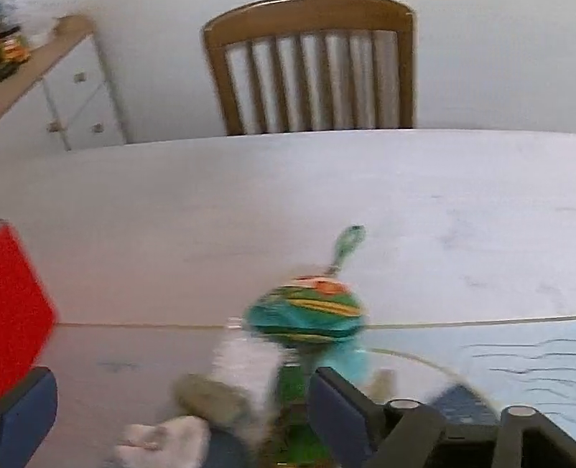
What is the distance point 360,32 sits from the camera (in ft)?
3.577

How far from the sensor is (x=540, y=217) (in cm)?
46.9

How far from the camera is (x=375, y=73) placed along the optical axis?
1.124 m

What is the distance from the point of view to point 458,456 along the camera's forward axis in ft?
0.279

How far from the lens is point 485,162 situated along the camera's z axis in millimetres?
543

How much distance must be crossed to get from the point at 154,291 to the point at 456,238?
268mm

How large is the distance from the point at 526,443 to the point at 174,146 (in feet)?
1.996

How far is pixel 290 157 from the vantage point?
590mm

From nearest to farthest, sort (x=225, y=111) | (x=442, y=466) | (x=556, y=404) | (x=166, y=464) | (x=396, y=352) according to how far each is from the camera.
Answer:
(x=442, y=466), (x=166, y=464), (x=556, y=404), (x=396, y=352), (x=225, y=111)

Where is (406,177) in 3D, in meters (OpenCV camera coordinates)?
(0.122, -0.057, 0.538)

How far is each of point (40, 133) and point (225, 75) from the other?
0.416 meters

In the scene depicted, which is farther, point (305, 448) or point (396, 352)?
point (396, 352)

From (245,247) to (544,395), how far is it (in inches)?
11.13

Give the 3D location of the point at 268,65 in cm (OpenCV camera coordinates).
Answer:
(-3.6, -37.6, 116.5)

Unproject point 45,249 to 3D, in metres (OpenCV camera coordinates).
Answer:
(-0.248, 0.015, 0.514)

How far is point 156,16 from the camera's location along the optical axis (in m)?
1.176

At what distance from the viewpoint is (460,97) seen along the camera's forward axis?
126.5 cm

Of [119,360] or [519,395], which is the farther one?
[119,360]

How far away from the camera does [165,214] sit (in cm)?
53.4

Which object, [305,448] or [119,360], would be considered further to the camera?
[119,360]

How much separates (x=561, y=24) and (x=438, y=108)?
39.8cm

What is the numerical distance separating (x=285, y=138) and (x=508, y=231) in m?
0.283

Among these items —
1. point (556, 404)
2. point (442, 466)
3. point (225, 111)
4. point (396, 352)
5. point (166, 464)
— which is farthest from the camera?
point (225, 111)
